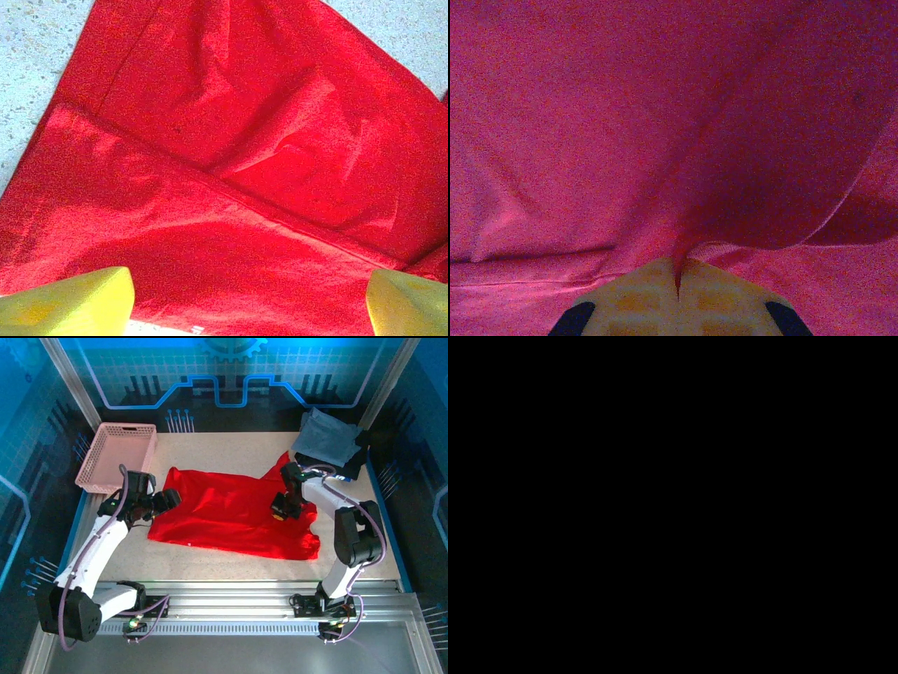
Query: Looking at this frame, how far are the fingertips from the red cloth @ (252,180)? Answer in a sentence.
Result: I'd put it at 18.3 centimeters.
